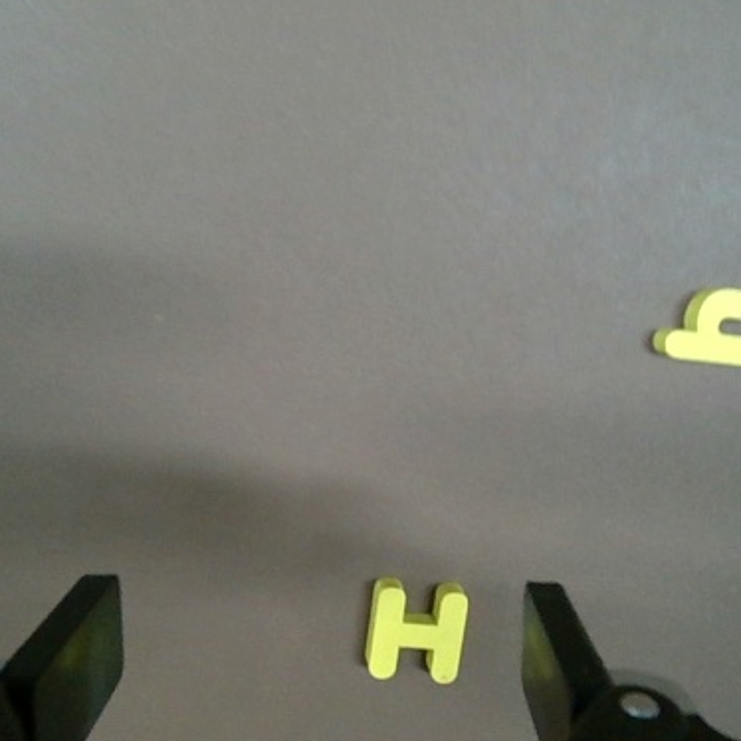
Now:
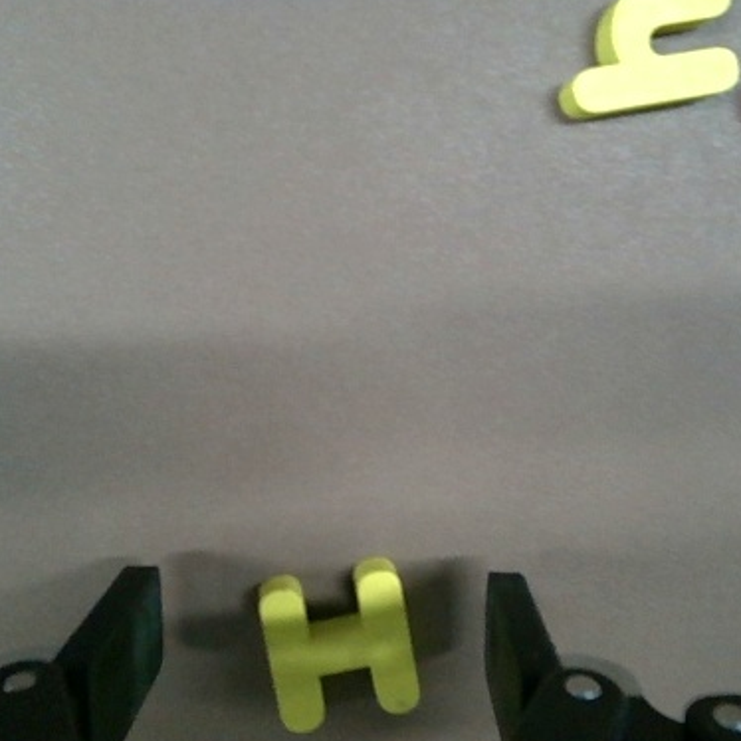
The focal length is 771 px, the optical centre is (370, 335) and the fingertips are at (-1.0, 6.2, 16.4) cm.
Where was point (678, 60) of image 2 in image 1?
[731, 340]
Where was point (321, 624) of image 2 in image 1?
[410, 615]
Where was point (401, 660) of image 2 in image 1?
[454, 649]
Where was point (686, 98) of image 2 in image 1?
[729, 363]
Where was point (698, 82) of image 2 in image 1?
[739, 356]
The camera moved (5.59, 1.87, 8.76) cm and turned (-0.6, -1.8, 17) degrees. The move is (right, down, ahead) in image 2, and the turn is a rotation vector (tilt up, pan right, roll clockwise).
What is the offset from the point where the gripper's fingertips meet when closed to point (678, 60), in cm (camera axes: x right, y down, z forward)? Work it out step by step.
Same point in image 1: (731, 340)
Lens distortion: small
Corrected for the turn = (731, 340) rotated by (0.6, 1.8, -17) degrees = (745, 221)
Disparity in y = 221 - 60 = 161 px
Pixels from centre = 221 - 335 = -114 px
Depth = (focal length * move down - pixels from centre * move ahead) / disparity = (771 * 1.87 - (-114) * 8.76) / 161 = (1441.77 - (-998.64)) / 161 = 2440.41 / 161 = 15.2 cm
Right of the camera = (x - centre x) * depth / focal length = (678 - 370) * 15.2 / 771 = 6.1 cm
Down from the camera = (y - centre y) * depth / focal length = (60 - 335) * 15.2 / 771 = -5.4 cm
Offset = (right, down, depth) - fingertips = (6.1, -5.4, 15.2) - (-1.0, 6.2, 16.4) = (7.1, -11.6, -1.2) cm
Between the fingers? no
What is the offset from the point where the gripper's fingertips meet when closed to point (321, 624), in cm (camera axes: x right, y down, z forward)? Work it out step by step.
Same point in image 1: (410, 615)
Lens distortion: small
Corrected for the turn = (410, 615) rotated by (0.6, 1.8, -17) degrees = (513, 580)
Disparity in x = 513 - 321 = 192 px
Pixels from centre = 513 - 370 = 143 px
Depth = (focal length * move right - pixels from centre * move ahead) / disparity = (771 * 5.59 - 143 * 8.76) / 192 = (4309.89 - 1252.68) / 192 = 3057.21 / 192 = 15.9 cm
Right of the camera = (x - centre x) * depth / focal length = (321 - 370) * 15.9 / 771 = -1.0 cm
Down from the camera = (y - centre y) * depth / focal length = (624 - 335) * 15.9 / 771 = 6.0 cm
Offset = (right, down, depth) - fingertips = (-1.0, 6.0, 15.9) - (-1.0, 6.2, 16.4) = (0.0, -0.2, -0.5) cm
Between the fingers? yes
